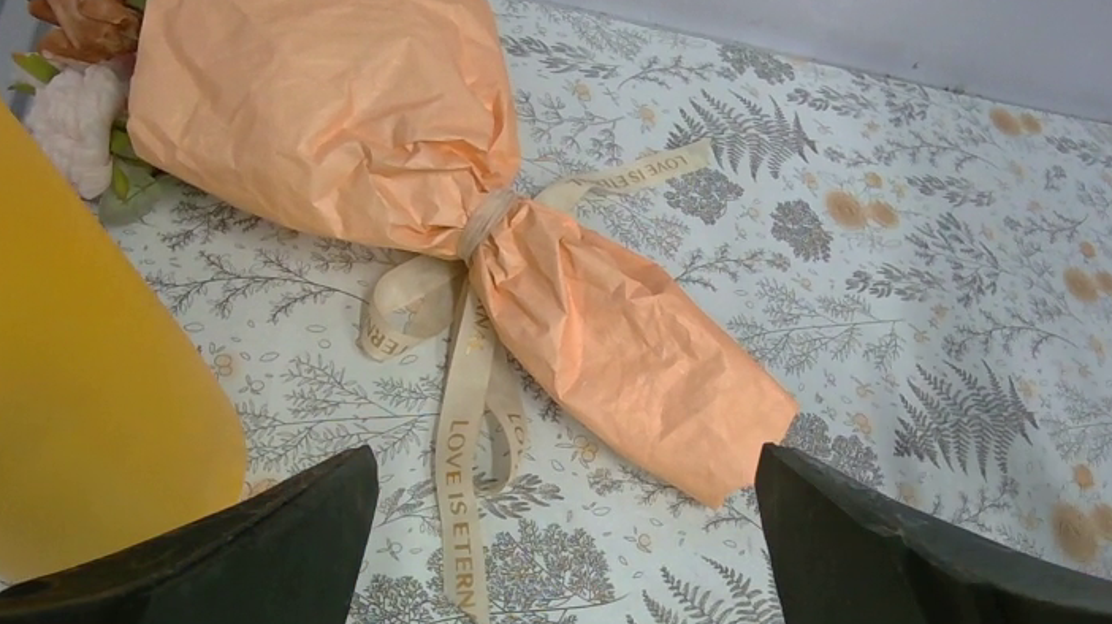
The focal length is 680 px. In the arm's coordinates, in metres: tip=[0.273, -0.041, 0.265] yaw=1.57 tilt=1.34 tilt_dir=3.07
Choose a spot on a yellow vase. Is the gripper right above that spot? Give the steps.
Yellow vase: pixel (75, 447)
Spot straight below the gripper: (436, 610)
Error right in the image: about -0.129 m
Error up in the image: about 0.022 m
Image right, in the arm's axes = (cos(yaw), sin(yaw)) = (cos(1.57), sin(1.57)) = (0.001, 1.000)
Image up, in the arm's axes = (-sin(yaw), cos(yaw)) = (-1.000, 0.001)
Move = error right * image right + error up * image up = -0.129 * (0.001, 1.000) + 0.022 * (-1.000, 0.001) = (-0.022, -0.129) m
Target = tip + move = (0.273, -0.041) + (-0.022, -0.129) = (0.251, -0.170) m
Length of the move = sqrt((-0.022)^2 + (-0.129)^2) = 0.131 m
Lined up (within 0.02 m)? 0.131 >= 0.02, so no
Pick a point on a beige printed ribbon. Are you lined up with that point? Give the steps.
Beige printed ribbon: pixel (425, 290)
Spot straight below the gripper: (436, 610)
Error right in the image: about -0.025 m
Error up in the image: about 0.196 m
Image right, in the arm's axes = (cos(yaw), sin(yaw)) = (cos(1.57), sin(1.57)) = (0.001, 1.000)
Image up, in the arm's axes = (-sin(yaw), cos(yaw)) = (-1.000, 0.001)
Move = error right * image right + error up * image up = -0.025 * (0.001, 1.000) + 0.196 * (-1.000, 0.001) = (-0.196, -0.025) m
Target = tip + move = (0.273, -0.041) + (-0.196, -0.025) = (0.077, -0.066) m
Length of the move = sqrt((-0.196)^2 + (-0.025)^2) = 0.198 m
Lined up (within 0.02 m)? 0.198 >= 0.02, so no
